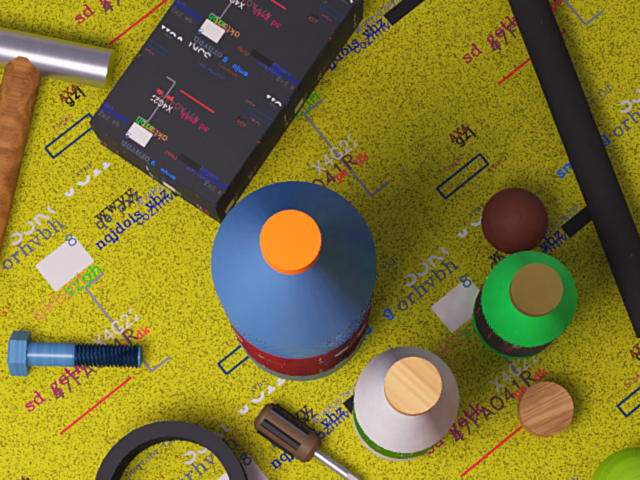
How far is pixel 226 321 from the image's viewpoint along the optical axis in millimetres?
1305

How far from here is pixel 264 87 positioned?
1.257m

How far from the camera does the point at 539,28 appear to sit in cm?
130.7

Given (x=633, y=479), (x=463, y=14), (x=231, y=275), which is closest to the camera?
(x=231, y=275)

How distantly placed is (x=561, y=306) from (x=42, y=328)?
34.0cm

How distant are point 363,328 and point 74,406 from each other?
21.4cm

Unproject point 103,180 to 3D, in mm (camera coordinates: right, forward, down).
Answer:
(-141, 1320, -39)

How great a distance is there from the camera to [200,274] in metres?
1.310

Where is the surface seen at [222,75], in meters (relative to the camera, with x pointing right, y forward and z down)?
(-0.060, 1.258, -0.102)

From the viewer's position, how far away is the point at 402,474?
4.232 feet

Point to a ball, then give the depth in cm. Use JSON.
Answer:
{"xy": [514, 220], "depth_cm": 127.1}

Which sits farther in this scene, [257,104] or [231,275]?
[257,104]

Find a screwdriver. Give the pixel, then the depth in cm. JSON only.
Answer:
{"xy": [295, 438], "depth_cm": 127.3}

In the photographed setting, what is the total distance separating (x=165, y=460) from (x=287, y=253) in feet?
1.096

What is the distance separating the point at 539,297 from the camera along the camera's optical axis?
3.844 ft

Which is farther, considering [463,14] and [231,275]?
[463,14]

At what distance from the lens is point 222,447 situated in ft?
4.086

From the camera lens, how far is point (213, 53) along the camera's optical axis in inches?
49.61

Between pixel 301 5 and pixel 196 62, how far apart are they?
75 millimetres
